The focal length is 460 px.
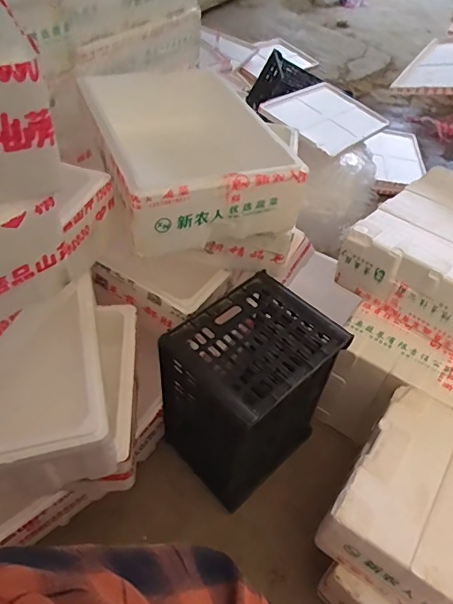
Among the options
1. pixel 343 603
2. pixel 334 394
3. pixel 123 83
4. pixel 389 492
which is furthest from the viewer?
pixel 334 394

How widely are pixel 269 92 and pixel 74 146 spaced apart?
4.582ft

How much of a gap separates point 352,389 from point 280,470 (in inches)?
13.67

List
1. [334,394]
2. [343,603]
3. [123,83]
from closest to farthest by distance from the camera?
[343,603] → [123,83] → [334,394]

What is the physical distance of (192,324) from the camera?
1103 mm

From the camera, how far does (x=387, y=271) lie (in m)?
1.248

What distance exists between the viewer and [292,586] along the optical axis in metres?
1.198

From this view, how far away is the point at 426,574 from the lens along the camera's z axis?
868mm

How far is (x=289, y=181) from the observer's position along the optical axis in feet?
3.352

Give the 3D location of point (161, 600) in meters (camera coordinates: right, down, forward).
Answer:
(-0.041, 0.189, 0.291)

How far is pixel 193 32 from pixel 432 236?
116.5cm

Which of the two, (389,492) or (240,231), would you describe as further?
(240,231)

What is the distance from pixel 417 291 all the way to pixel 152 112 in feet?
2.884

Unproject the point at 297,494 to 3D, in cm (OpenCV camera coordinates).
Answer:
(21.1, 56.9, 135.4)

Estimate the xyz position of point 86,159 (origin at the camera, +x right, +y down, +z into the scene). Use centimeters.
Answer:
(-47.9, -48.7, 156.8)

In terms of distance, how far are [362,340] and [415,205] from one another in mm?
449

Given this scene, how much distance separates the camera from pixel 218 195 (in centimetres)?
97.1

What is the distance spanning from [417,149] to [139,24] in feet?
5.827

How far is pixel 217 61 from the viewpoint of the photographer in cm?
252.3

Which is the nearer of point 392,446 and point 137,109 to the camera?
point 392,446

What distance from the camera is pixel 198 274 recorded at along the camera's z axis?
128.6 centimetres

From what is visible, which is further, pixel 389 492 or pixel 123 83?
pixel 123 83

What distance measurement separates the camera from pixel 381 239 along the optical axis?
1.244 meters
